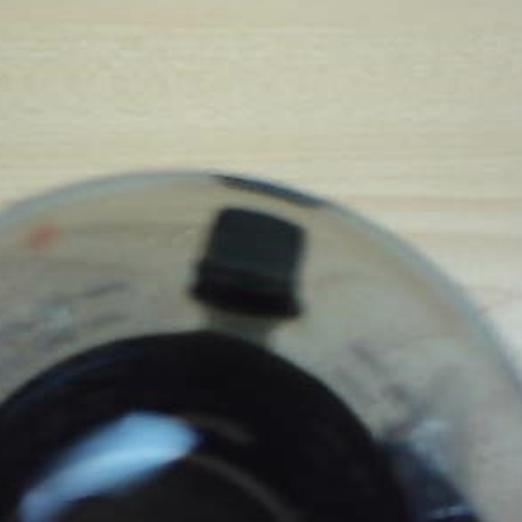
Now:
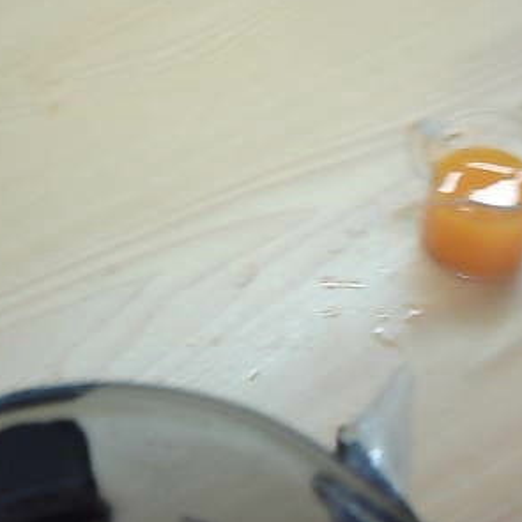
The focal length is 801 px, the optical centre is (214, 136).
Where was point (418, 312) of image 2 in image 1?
out of view
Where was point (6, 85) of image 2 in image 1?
out of view
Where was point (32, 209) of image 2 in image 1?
[256, 73]
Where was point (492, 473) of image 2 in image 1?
out of view
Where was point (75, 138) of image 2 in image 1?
out of view
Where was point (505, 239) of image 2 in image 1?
out of view
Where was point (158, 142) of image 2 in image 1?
out of view
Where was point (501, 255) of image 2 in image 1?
out of view
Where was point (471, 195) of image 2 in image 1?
out of view
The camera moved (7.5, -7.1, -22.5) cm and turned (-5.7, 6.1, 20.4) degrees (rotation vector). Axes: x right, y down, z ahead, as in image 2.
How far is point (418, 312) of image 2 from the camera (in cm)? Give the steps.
In image 1: out of view, so can't triangulate
Depth by eye ≈ 36.4 cm
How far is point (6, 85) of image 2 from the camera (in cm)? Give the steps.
In image 1: out of view, so can't triangulate
Depth by eye ≈ 48.3 cm
